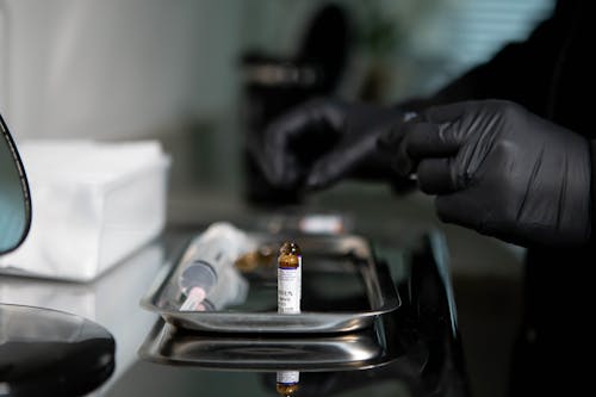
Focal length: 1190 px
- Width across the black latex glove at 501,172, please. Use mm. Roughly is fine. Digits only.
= 85
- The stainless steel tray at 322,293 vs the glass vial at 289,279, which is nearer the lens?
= glass vial
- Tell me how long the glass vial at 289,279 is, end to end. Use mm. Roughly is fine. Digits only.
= 42
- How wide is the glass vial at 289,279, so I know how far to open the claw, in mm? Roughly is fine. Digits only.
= 13
